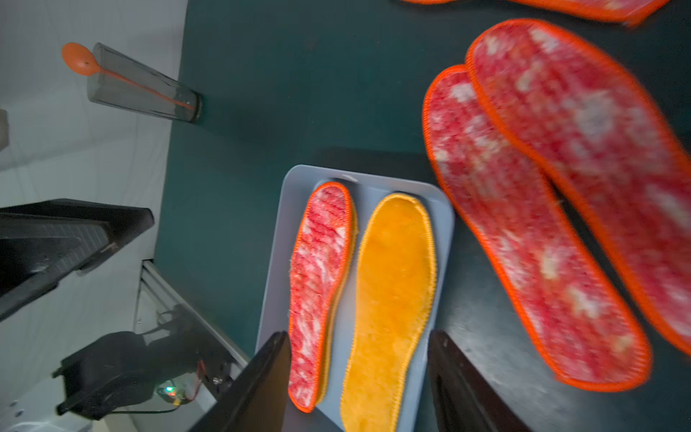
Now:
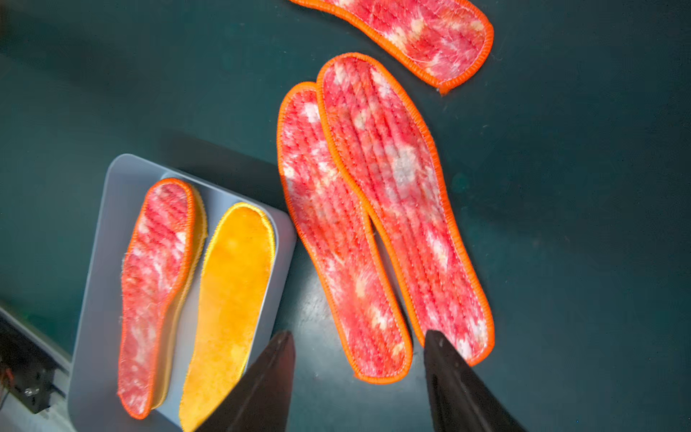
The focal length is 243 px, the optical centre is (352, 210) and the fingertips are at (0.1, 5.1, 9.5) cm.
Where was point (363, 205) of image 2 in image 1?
[540, 170]
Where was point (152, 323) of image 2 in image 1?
[316, 316]
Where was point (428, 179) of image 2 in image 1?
[636, 122]
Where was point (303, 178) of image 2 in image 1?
[459, 157]
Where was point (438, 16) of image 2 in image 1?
out of view
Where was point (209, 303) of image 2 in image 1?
[367, 294]
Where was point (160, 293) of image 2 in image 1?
[324, 285]
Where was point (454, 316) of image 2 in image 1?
out of view
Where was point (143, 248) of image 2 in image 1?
[307, 247]
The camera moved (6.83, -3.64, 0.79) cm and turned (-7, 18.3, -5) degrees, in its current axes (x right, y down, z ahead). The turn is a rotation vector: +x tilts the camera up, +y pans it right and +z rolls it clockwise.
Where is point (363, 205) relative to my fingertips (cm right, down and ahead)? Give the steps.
Match in image 1: (540, 170)
Lens distortion: small
Corrected for the turn = (540, 170) rotated by (7, -18.3, 5) degrees = (444, 159)
Shift in x = 444 − 363 = 81 px
Pixels from centre = 444 − 352 = 92 px
Depth = (focal length × move right − pixels from centre × move ahead) ÷ shift = (243 × 6.83 − 92 × 0.79) ÷ 81 = (1659.69 − 72.68) ÷ 81 = 1587.01 ÷ 81 = 19.6 cm
Right of the camera = (x − centre x) × depth ÷ focal length = (363 − 352) × 19.6 ÷ 243 = 0.9 cm
Down from the camera = (y − centre y) × depth ÷ focal length = (205 − 210) × 19.6 ÷ 243 = -0.4 cm
Offset = (right, down, depth) − fingertips = (0.9, -0.4, 19.6) − (0.1, 5.1, 9.5) = (0.8, -5.5, 10.1) cm
Between the fingers? no
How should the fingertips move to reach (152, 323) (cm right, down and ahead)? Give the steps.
Match in image 1: (316, 316)
Lens distortion: small
Corrected for the turn = (316, 316) rotated by (7, -18.3, 5) degrees = (225, 284)
Shift in x = 225 − 152 = 73 px
Pixels from centre = 225 − 352 = -127 px
Depth = (focal length × move right − pixels from centre × move ahead) ÷ shift = (243 × 6.83 − (-127) × 0.79) ÷ 73 = (1659.69 − (-100.33)) ÷ 73 = 1760.02 ÷ 73 = 24.1 cm
Right of the camera ≈ -20.0 cm
Down from the camera ≈ 10.5 cm
Offset = (right, down, depth) − fingertips = (-20.0, 10.5, 24.1) − (0.1, 5.1, 9.5) = (-20.1, 5.4, 14.6) cm
Between the fingers? no
